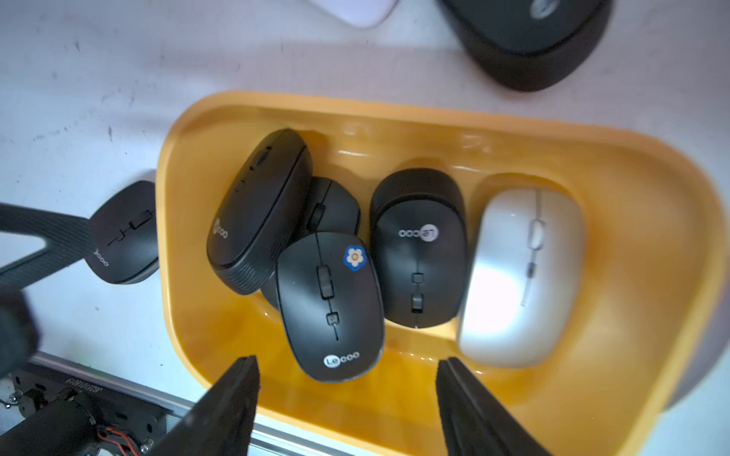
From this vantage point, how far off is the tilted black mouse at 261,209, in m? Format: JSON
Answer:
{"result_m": 0.141}
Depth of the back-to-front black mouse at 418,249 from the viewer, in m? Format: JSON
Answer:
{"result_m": 0.148}
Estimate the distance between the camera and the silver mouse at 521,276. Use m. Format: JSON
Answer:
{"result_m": 0.145}
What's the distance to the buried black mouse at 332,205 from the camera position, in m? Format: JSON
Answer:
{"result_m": 0.162}
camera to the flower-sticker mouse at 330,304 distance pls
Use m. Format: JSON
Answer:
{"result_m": 0.144}
